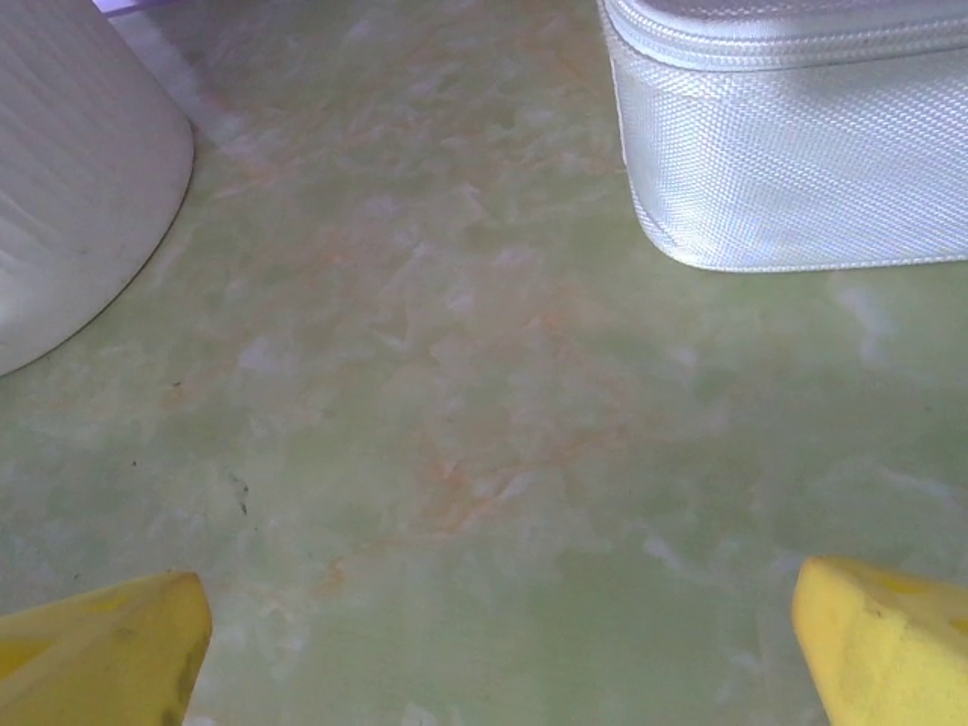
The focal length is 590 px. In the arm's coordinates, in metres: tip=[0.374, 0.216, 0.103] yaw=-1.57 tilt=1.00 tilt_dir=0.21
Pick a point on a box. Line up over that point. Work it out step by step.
Box: at (787, 138)
Spot straight below the gripper: (597, 644)
Error right in the image ≈ 0.071 m
Error up in the image ≈ 0.107 m
Image right, in the arm's axes = (cos(yaw), sin(yaw)) = (cos(-1.57), sin(-1.57)) = (0.001, -1.000)
Image up, in the arm's axes = (-sin(yaw), cos(yaw)) = (1.000, 0.001)
Move = error right × image right + error up × image up = 0.071 × (0.001, -1.000) + 0.107 × (1.000, 0.001) = (0.107, -0.071) m
Target = tip + move = (0.374, 0.216) + (0.107, -0.071) = (0.481, 0.145) m
Distance to move = √(0.107² + (-0.071)²) = 0.128 m
Lined up to begin with (within 0.02 m)? 0.128 ≥ 0.02, so no
